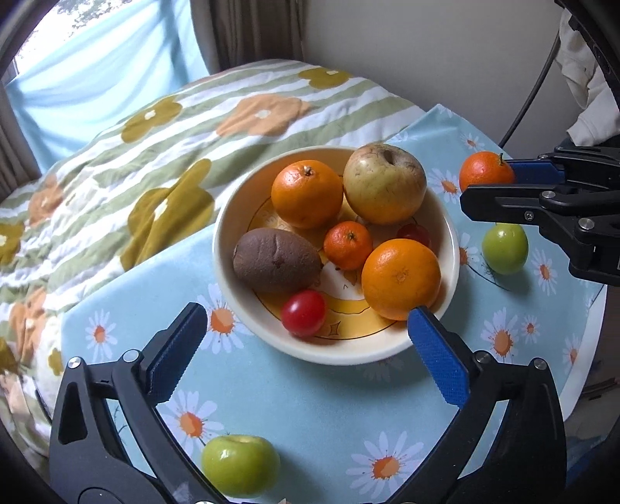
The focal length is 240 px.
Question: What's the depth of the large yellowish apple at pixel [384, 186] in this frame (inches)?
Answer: ~6 inches

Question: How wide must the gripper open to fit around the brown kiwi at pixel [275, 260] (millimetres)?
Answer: ~63 millimetres

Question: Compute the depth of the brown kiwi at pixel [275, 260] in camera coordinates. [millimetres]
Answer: ~155 millimetres

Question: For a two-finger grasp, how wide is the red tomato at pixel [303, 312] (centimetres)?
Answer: ~3 centimetres

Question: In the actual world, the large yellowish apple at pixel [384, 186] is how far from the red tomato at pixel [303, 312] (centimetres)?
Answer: ~10 centimetres

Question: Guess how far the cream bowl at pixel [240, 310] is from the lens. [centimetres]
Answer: ~14 centimetres

